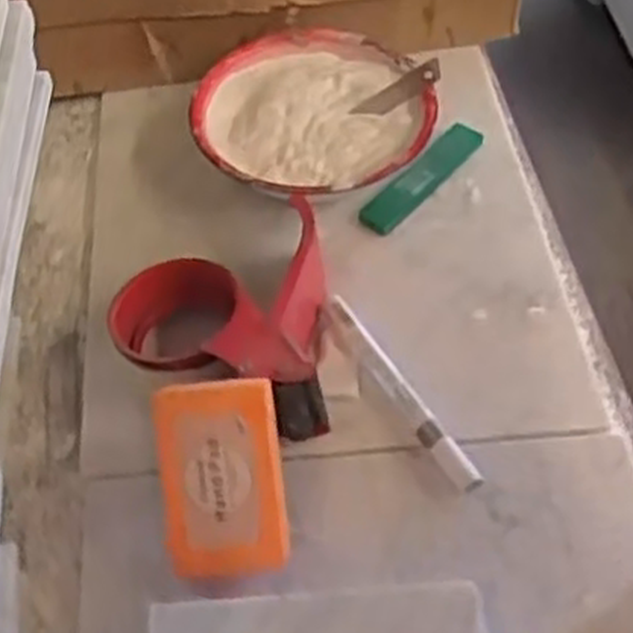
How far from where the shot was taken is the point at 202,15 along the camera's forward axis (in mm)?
725

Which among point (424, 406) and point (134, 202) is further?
point (134, 202)

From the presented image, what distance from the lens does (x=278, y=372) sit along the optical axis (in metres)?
0.549

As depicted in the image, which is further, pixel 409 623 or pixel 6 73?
pixel 409 623

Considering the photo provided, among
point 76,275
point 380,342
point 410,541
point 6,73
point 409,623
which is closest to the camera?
point 6,73

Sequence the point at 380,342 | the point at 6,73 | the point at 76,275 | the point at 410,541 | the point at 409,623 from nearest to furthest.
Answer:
the point at 6,73, the point at 409,623, the point at 410,541, the point at 380,342, the point at 76,275

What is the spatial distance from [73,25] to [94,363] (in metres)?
0.271

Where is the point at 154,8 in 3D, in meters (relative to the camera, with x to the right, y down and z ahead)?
(-0.120, -0.228, 0.721)

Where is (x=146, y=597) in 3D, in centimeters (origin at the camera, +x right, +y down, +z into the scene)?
(-8.8, 14.3, 53.4)

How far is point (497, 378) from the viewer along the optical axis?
0.614 meters

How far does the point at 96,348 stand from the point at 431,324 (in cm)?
21.1

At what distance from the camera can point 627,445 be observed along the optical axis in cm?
58.9

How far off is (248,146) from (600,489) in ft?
1.029

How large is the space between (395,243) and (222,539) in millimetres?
240

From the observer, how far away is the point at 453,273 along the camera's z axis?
654mm

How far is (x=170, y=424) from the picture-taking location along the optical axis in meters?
0.522

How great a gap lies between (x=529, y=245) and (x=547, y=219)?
0.109 feet

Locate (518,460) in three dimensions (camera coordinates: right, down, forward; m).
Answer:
(0.112, 0.079, 0.584)

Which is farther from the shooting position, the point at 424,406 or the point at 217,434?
the point at 424,406

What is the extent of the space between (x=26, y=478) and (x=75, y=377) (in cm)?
6.9

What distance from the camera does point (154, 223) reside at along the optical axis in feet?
2.259

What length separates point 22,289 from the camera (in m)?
0.683

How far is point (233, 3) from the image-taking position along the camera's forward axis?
2.355 ft
